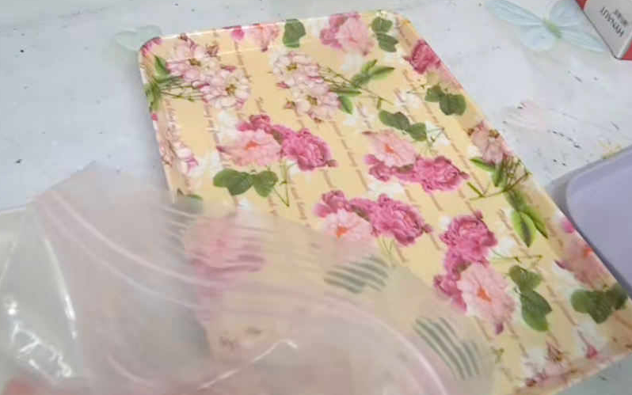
The image puts pixel (x=547, y=94) at a depth of 41.6 centimeters.
The distance from the camera to pixel (x=64, y=26) is 40.2 centimeters.
Along the camera's viewing axis, pixel (x=53, y=166) is 32.1 centimeters out.
For pixel (x=129, y=60) versus pixel (x=447, y=271), closer to the camera is pixel (x=447, y=271).
The distance from the camera to pixel (x=0, y=262) is 27.8 centimeters.
Pixel (x=614, y=98) is at a depth of 42.1 centimeters.
Pixel (x=64, y=26) lies at a distance from pixel (x=129, y=60) of about 6.1 centimeters.
